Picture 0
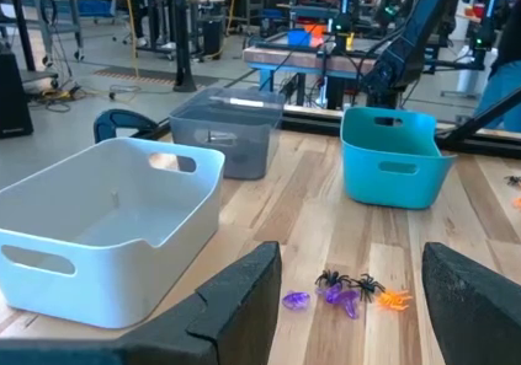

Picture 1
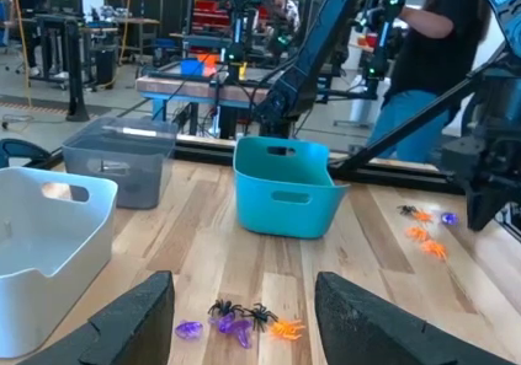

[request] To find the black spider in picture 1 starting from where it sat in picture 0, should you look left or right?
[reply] left
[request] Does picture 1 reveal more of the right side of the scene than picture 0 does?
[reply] yes
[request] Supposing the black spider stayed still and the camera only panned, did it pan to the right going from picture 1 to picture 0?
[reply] no
